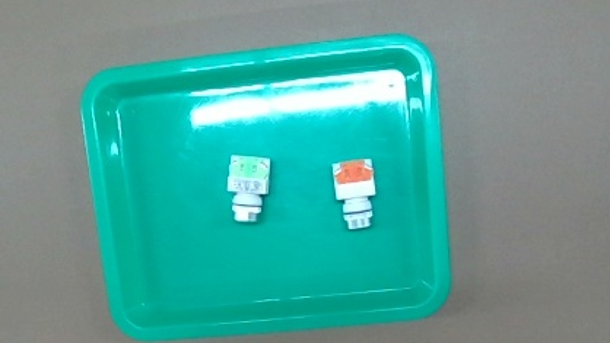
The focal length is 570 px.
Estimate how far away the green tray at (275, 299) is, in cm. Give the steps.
Real size ≈ 33.1 cm
Opposite edges: (94, 208), (444, 173)
Size in pixels = √((444 − 94)² + (208 − 173)²) = 352 px
Distance = focal length × real size / size in pixels = 570 × 33.1 / 352 = 53.6 cm
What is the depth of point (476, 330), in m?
0.563
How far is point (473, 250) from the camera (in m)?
0.552
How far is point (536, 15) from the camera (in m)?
0.518
